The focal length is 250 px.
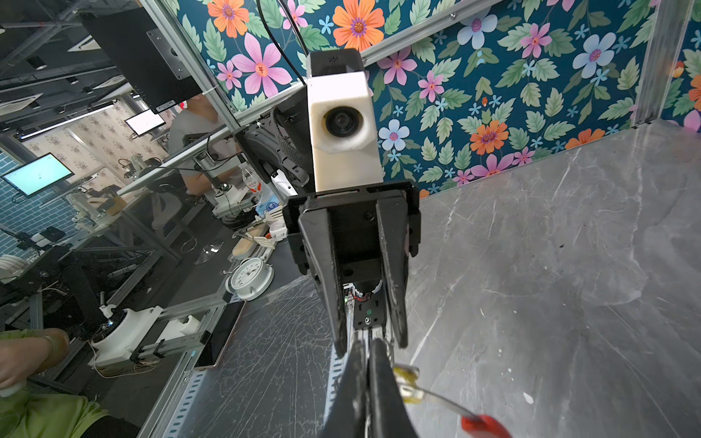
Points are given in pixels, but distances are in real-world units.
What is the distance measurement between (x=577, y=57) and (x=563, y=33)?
0.07 meters

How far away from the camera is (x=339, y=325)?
4.82 inches

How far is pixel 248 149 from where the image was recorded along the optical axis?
0.41 meters

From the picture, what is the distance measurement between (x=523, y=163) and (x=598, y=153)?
176mm

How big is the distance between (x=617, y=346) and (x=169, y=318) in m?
1.08

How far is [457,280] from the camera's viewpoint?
0.51 metres

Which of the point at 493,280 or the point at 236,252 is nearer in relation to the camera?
the point at 493,280

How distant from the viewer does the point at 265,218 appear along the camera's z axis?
90.8cm

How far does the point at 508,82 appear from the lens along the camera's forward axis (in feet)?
2.07

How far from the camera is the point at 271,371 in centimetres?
51.7

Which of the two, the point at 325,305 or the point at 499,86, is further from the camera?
the point at 499,86

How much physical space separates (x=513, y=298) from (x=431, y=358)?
0.17 metres

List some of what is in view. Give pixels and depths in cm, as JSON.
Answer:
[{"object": "white clock", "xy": [250, 279], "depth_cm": 69.8}]

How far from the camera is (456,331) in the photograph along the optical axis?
43.8cm

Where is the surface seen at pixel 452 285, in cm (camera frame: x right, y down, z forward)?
(17.3, 14.3, 50.4)

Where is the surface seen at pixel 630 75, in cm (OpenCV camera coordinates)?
(65.4, -31.9, 61.2)

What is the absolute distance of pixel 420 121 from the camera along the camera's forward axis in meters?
0.69

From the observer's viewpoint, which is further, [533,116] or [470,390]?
[533,116]
